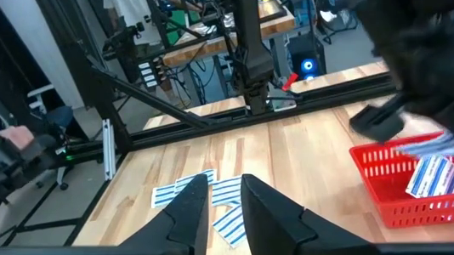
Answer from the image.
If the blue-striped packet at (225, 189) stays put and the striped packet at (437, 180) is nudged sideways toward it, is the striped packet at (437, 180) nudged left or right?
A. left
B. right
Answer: A. left
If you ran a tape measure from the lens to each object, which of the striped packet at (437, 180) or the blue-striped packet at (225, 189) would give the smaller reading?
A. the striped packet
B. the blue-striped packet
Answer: A. the striped packet
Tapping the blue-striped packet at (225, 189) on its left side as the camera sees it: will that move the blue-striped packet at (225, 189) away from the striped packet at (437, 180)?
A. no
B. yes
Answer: A. no
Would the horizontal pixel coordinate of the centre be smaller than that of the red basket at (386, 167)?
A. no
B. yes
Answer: B. yes
